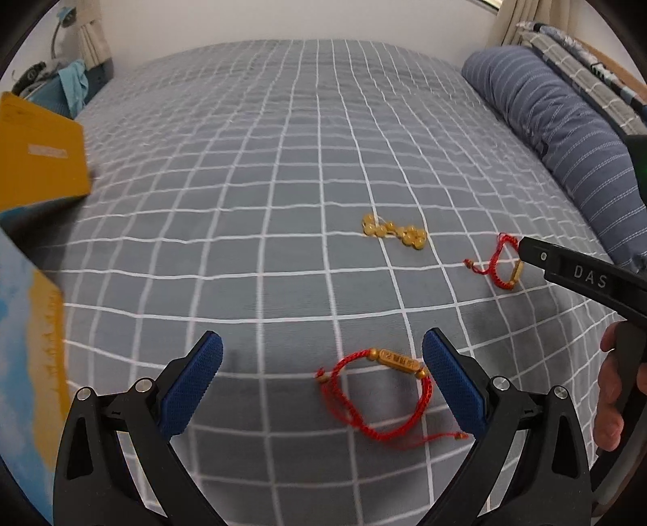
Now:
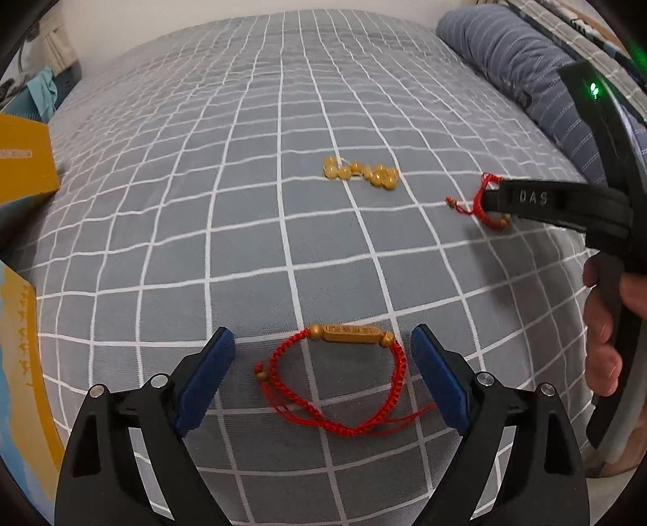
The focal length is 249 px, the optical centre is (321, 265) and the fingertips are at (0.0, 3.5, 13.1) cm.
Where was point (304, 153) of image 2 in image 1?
[345, 206]
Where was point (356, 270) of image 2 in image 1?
[388, 322]
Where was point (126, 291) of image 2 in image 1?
[175, 320]
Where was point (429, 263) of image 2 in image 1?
[447, 318]
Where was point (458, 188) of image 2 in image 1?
[475, 248]
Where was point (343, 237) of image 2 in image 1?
[378, 292]
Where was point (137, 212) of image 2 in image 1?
[183, 241]
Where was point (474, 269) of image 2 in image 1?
[483, 324]
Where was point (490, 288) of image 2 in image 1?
[494, 340]
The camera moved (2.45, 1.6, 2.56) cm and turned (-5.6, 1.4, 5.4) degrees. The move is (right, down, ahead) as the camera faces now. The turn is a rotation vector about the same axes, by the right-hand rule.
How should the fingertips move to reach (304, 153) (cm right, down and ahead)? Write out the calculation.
Match in image 1: (345, 206)
Lens distortion: small
With the camera's turn undone = (345, 206) rotated by (5.6, -1.4, -5.4) degrees = (333, 178)
Disparity in x = 333 − 304 = 29 px
Pixels from centre = 333 − 321 = 12 px
Depth = (focal length × move right − pixels from centre × move ahead) / disparity = (249 × 2.45 − 12 × 2.56) / 29 = (610.05 − 30.72) / 29 = 579.33 / 29 = 20.0 cm
Right of the camera ≈ -1.5 cm
Down from the camera ≈ -9.7 cm
From the fingertips = (right, down, depth) − fingertips = (-1.5, -9.7, 20.0) − (0.0, 3.5, 13.1) = (-1.5, -13.2, 6.9) cm
Between the fingers? no
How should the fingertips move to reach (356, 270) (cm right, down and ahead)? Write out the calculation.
Match in image 1: (388, 322)
Lens distortion: too large to triangulate
Depth by eye ≈ 13.9 cm
Right of the camera = (x − centre x) × depth / focal length = (356 − 321) × 13.9 / 249 = 2.0 cm
Down from the camera = (y − centre y) × depth / focal length = (270 − 265) × 13.9 / 249 = 0.3 cm
From the fingertips = (right, down, depth) − fingertips = (2.0, 0.3, 13.9) − (0.0, 3.5, 13.1) = (2.0, -3.2, 0.8) cm
Between the fingers? no
